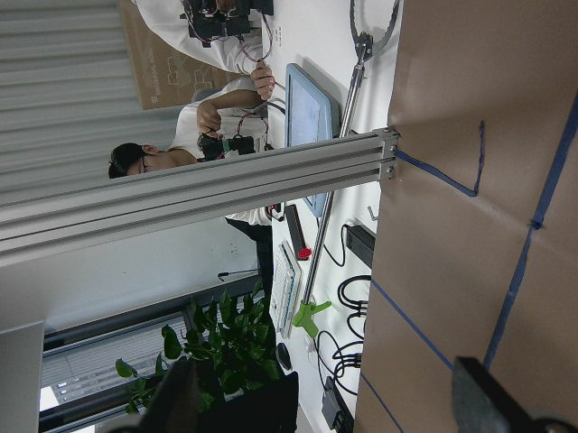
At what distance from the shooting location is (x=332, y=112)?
0.794 metres

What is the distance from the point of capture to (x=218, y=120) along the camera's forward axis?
1209mm

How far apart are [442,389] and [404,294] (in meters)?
0.139

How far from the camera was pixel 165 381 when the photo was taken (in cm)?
12.9

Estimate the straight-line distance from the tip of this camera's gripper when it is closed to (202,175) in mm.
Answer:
333

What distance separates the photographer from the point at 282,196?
0.509m

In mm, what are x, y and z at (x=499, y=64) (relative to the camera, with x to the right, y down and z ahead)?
(190, -138, 385)

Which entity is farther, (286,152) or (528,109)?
(286,152)

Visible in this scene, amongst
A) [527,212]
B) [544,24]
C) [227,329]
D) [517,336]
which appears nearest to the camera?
[544,24]

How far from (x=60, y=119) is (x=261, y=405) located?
261.7 cm

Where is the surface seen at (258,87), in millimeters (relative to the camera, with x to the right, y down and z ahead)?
(-96, -346, 1139)

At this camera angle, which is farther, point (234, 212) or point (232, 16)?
point (232, 16)

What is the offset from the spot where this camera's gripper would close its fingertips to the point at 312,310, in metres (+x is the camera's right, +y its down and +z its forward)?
(0.036, 0.179, 0.870)

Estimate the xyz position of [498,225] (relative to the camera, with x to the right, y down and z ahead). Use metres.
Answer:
(0.211, 0.013, 0.431)

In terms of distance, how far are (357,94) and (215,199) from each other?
35.7 cm

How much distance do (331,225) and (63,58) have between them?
8.385 ft

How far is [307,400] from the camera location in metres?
1.447

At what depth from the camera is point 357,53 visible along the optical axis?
691mm

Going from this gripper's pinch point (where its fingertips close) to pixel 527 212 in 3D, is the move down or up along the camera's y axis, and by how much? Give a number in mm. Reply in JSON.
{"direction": "up", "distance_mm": 61}

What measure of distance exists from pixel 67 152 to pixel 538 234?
10.411 ft

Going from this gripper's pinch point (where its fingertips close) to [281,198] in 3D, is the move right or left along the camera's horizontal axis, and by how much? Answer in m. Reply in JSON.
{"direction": "left", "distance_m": 0.026}

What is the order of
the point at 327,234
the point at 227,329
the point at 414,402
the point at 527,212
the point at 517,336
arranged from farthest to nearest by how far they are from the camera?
the point at 227,329, the point at 327,234, the point at 414,402, the point at 517,336, the point at 527,212

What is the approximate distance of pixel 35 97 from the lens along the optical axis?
2.728 meters

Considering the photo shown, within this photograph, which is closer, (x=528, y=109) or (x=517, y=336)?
(x=528, y=109)

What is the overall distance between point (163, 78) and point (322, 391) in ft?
6.926

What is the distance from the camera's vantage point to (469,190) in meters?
0.455

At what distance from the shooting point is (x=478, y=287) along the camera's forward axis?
47.8 cm
